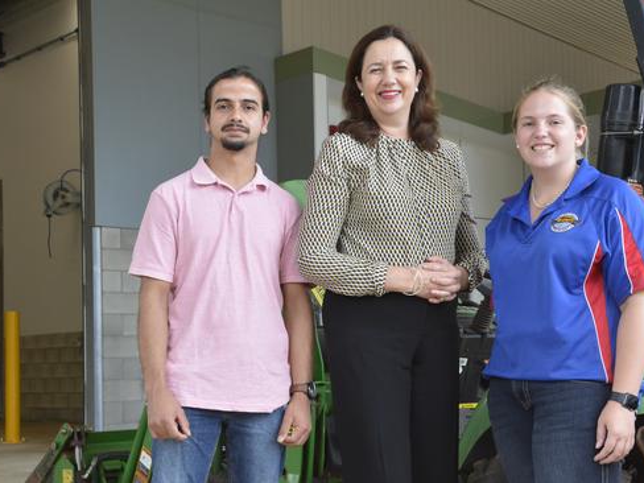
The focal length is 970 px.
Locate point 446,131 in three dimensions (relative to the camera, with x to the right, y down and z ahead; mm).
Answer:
(1606, -1419, 12406)

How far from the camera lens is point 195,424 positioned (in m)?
2.35

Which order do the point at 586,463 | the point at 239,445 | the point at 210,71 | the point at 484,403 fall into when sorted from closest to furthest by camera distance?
the point at 586,463, the point at 239,445, the point at 484,403, the point at 210,71

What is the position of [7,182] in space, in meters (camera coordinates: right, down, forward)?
(-4.17, -0.78, 12.92)

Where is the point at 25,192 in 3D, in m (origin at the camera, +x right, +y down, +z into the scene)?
(-3.82, -0.64, 12.58)

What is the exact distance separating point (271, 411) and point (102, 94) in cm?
754

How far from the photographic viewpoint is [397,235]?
7.70 ft

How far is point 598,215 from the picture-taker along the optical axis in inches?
81.7

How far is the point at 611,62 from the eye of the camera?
1577 centimetres

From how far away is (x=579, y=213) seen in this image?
2099 mm

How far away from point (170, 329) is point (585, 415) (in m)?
1.02

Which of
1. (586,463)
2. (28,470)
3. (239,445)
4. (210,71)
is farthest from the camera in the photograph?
(210,71)

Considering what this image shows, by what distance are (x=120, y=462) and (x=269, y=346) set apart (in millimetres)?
1455

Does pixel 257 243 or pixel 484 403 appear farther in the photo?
pixel 484 403

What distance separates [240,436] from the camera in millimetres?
2370

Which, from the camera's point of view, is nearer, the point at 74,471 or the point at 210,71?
the point at 74,471

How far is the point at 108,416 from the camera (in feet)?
30.3

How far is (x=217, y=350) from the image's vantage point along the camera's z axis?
2361mm

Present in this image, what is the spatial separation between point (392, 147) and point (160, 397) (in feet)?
2.74

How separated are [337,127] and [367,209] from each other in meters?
0.26

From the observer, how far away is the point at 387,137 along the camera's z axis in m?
2.43

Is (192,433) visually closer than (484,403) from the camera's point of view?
Yes

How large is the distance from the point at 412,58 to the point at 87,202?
7483 millimetres
